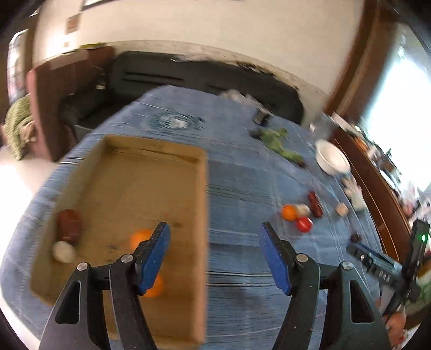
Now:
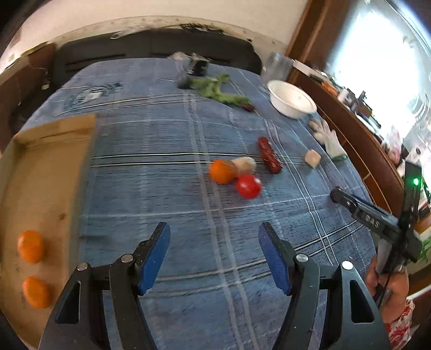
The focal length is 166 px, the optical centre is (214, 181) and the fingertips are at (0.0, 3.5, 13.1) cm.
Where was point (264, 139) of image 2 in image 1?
[312, 192]
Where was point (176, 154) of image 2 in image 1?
[260, 195]
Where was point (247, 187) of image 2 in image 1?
[304, 224]
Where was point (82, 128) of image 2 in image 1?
[190, 157]
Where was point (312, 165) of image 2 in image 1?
[340, 214]
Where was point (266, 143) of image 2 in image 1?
[313, 195]
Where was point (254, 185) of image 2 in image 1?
[308, 224]
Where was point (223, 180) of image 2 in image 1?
[289, 218]
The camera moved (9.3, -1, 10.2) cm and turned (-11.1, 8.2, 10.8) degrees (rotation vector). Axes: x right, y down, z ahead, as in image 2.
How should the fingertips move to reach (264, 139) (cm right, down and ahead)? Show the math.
Same point in image 1: (312, 192)
Lens distortion: too large to triangulate
Depth by eye ≈ 27.0 cm
Right of the camera ≈ 8.5 cm
Down from the camera ≈ -7.2 cm
From the fingertips = (right, down, depth) - fingertips = (8.5, -7.2, 27.0) - (0.0, 3.5, 13.1) = (8.5, -10.7, 13.9) cm
Between the fingers? no
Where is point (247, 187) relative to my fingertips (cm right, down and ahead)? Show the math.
Same point in image 1: (304, 224)
Lens distortion: too large to triangulate
Depth by eye ≈ 19.1 cm
Right of the camera = (x - centre x) × depth / focal length = (247 - 214) × 19.1 / 166 = 3.8 cm
Down from the camera = (y - centre y) × depth / focal length = (187 - 181) × 19.1 / 166 = 0.7 cm
From the fingertips = (right, down, depth) - fingertips = (3.8, 0.7, 19.1) - (0.0, 3.5, 13.1) = (3.8, -2.8, 6.0) cm
Between the fingers? no
